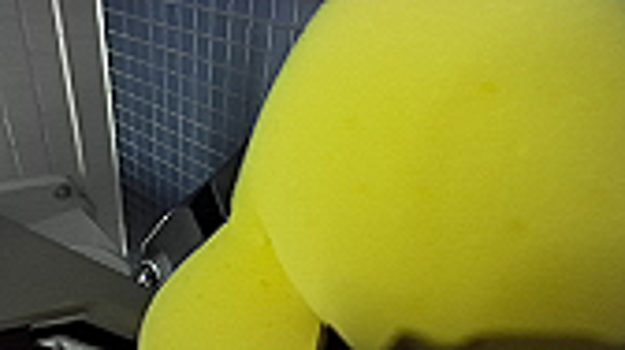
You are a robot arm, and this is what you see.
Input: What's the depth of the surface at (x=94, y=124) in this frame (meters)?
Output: Estimated at 1.006 meters.
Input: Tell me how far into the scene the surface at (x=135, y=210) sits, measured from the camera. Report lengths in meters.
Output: I'd estimate 1.141 meters.
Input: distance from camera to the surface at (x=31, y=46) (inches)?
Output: Somewhere near 31.9 inches.
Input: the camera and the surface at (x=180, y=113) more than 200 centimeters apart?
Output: No
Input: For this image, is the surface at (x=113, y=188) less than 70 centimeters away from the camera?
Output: No
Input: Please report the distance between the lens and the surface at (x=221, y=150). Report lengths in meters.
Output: 0.782 meters or so.
